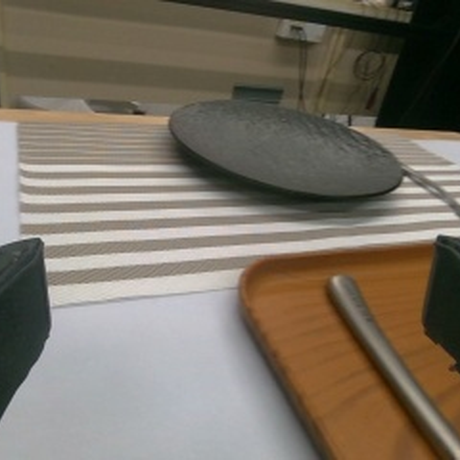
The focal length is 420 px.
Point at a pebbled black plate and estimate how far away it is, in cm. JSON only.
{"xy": [276, 146], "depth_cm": 39.6}
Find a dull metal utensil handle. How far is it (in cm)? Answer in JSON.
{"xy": [413, 395], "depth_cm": 17.0}
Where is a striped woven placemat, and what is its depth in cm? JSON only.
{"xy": [154, 227], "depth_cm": 26.0}
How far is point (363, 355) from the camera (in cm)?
19.2
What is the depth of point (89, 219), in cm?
25.5
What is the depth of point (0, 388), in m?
0.072
